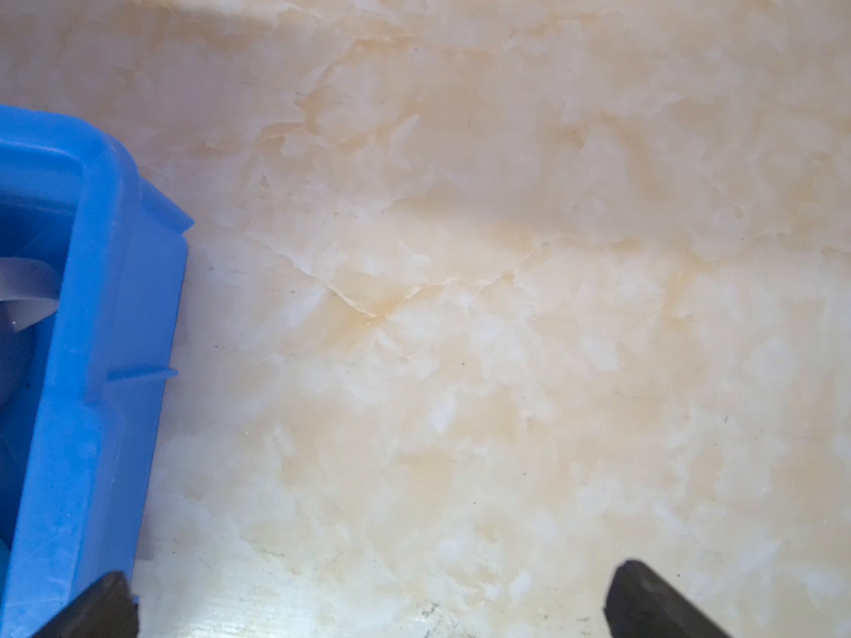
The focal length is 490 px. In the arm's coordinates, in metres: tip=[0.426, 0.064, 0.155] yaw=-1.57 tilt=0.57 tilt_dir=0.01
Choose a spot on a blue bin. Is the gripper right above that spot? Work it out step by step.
Blue bin: at (58, 459)
Where the gripper would land: (368, 456)
Error right in the picture ≈ -0.088 m
Error up in the picture ≈ 0.016 m
Picture right, in the arm's axes = (cos(yaw), sin(yaw)) = (cos(-1.57), sin(-1.57)) = (0.001, -1.000)
Picture up, in the arm's axes = (-sin(yaw), cos(yaw)) = (1.000, 0.001)
Move = error right × picture right + error up × picture up = -0.088 × (0.001, -1.000) + 0.016 × (1.000, 0.001) = (0.016, 0.088) m
Goal = tip + move = (0.426, 0.064) + (0.016, 0.088) = (0.442, 0.152) m
Length of the move = √(0.016² + 0.088²) = 0.089 m
Lined up (within 0.02 m)? 0.089 ≥ 0.02, so no
